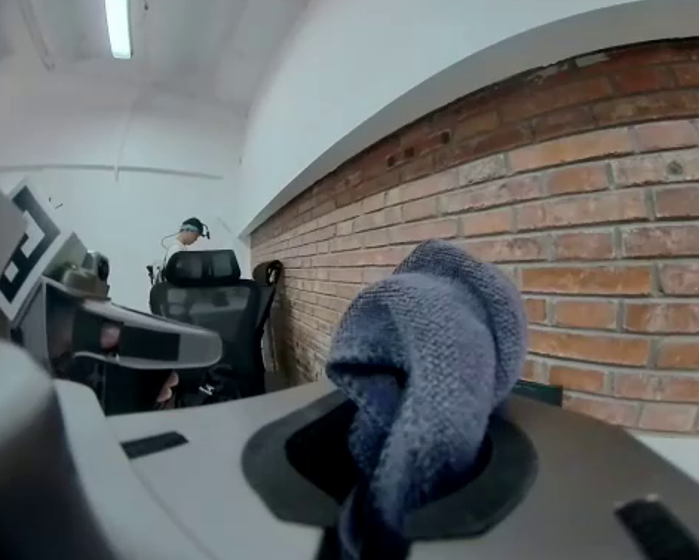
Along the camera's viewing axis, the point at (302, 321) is 127.0 cm out.
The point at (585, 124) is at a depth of 19.9 cm.
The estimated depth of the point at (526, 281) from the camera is 33.5 cm.
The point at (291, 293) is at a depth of 138.5 cm.
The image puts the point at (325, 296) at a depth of 100.5 cm.
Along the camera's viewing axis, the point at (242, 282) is 111.2 cm out.
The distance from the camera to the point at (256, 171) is 166.3 cm.
